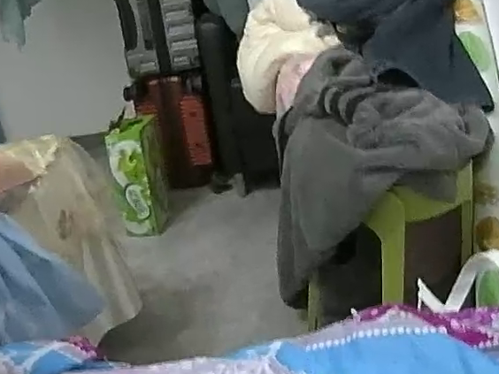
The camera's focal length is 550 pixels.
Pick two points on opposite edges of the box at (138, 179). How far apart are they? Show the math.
Physical size ~ 38.0 cm
Edge pixels: (127, 118), (149, 235)
Apparent size = sqrt((149 - 127)**2 + (235 - 118)**2) = 119 px
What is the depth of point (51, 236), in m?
0.933
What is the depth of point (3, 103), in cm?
251.5
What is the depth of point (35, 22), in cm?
223.9
